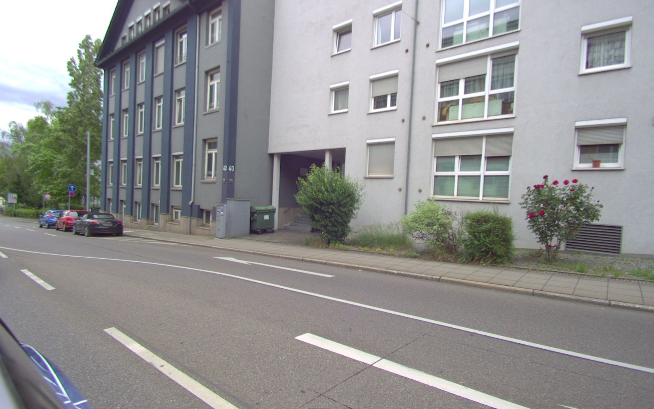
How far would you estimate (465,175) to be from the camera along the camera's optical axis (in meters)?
12.2

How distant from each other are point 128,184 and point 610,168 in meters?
28.0

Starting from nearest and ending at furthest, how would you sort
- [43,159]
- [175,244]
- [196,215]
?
[175,244] → [196,215] → [43,159]

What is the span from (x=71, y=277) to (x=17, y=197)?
7296cm

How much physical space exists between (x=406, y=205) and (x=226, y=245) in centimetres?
758

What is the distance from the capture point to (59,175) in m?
36.7

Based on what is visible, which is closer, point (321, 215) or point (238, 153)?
point (321, 215)

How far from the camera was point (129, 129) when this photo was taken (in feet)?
85.1

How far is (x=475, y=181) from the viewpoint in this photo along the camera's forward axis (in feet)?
39.7

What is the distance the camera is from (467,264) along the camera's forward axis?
9214 mm

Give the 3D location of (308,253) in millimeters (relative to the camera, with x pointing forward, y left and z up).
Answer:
(11703, 456, -1682)

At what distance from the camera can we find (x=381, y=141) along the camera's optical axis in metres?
14.3

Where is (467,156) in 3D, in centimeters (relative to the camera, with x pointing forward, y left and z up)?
(1235, -530, 165)

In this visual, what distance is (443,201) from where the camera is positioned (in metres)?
12.6

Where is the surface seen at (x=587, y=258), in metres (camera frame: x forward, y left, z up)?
(9.24, -7.22, -1.46)

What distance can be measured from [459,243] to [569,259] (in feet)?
9.50

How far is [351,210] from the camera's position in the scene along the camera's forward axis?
12959mm

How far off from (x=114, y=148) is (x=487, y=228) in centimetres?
2923

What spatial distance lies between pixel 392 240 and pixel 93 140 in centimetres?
3831

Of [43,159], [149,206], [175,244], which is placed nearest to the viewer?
[175,244]

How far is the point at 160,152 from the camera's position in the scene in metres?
22.5

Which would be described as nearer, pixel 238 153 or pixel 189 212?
pixel 238 153
